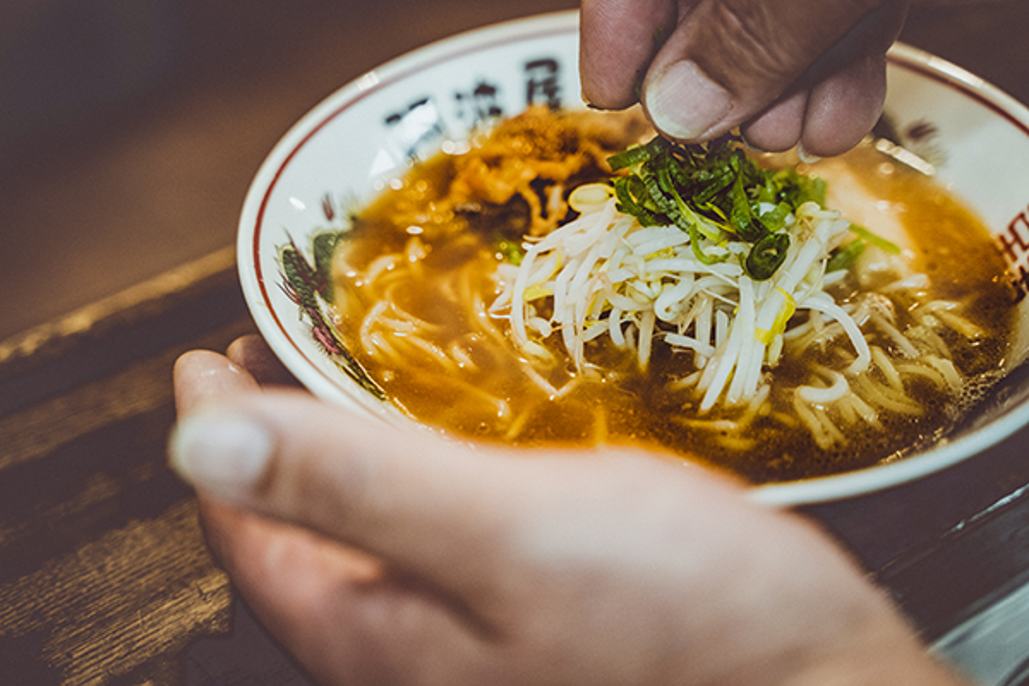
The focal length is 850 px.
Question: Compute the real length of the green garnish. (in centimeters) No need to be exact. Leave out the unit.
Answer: 5

